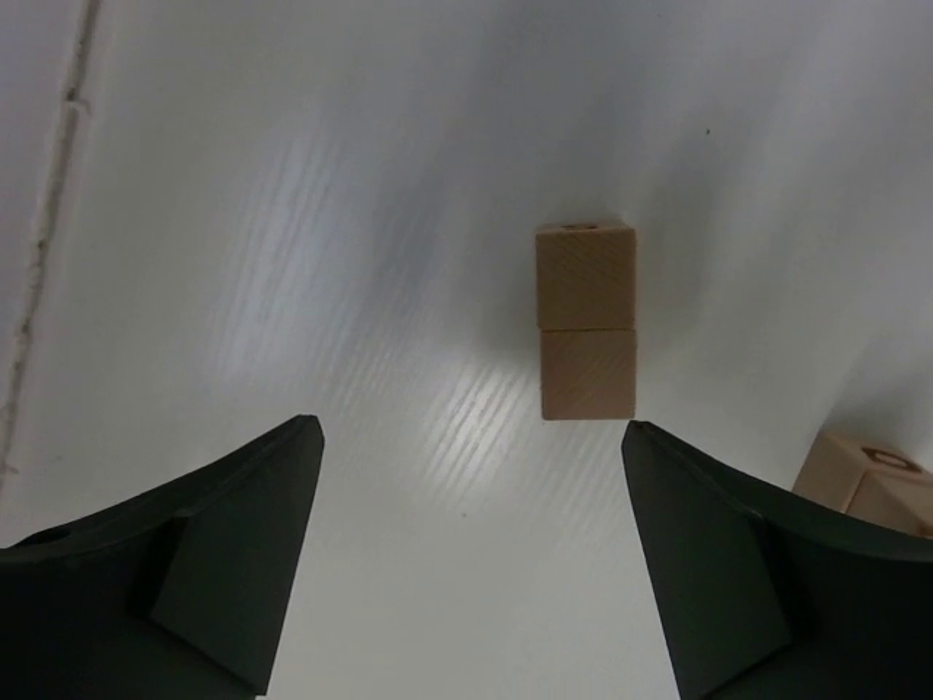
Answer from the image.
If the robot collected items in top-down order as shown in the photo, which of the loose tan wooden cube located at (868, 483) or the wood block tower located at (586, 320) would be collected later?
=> the loose tan wooden cube
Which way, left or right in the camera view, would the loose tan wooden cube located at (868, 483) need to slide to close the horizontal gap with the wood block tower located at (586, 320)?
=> left
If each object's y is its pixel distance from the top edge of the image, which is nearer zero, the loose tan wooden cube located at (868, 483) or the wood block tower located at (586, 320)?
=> the wood block tower
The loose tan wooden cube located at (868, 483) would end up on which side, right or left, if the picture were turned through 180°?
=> left
